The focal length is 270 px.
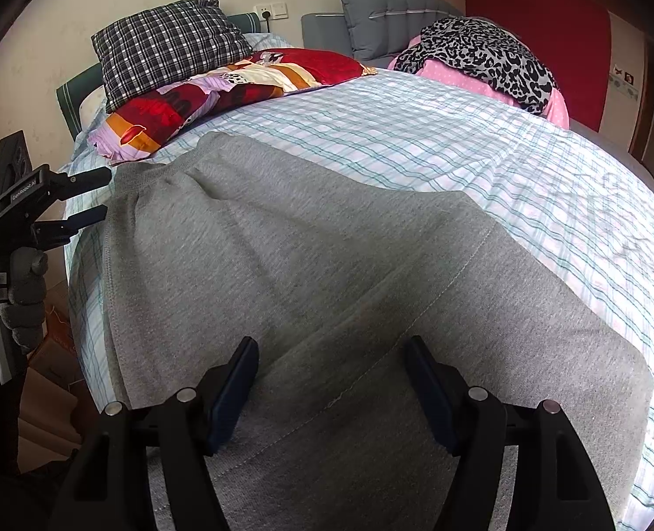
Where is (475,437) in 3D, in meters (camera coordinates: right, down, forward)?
(0.038, 0.044, 0.051)

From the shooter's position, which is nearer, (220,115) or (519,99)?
(220,115)

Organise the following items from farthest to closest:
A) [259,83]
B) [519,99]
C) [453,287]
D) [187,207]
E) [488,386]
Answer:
[519,99] > [259,83] > [187,207] > [453,287] > [488,386]

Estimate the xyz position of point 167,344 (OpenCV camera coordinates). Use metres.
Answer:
(-0.092, 0.045, 0.132)

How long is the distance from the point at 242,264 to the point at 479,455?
0.153 m

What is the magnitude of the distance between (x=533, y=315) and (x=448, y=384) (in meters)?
0.074

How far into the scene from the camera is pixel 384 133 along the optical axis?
33.5 centimetres

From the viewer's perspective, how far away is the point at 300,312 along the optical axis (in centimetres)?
14.2

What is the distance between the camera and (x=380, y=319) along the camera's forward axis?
0.411ft

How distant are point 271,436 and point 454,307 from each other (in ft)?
0.329

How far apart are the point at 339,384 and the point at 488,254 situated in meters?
0.103

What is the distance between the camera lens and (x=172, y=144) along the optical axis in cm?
37.0

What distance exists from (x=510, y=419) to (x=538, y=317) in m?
0.073

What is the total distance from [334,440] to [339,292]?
8.0 cm

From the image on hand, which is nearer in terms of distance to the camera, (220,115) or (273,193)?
(273,193)

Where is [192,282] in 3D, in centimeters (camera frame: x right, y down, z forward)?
(-8.7, 1.0, 15.8)

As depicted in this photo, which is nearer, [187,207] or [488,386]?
[488,386]

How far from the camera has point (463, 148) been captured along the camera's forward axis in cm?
31.4

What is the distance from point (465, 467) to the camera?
43 millimetres

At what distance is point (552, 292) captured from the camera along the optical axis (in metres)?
0.112

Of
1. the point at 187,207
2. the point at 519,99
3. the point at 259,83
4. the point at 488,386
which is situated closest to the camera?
the point at 488,386

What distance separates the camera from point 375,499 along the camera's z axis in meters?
0.071

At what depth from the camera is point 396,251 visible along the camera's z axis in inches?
6.64
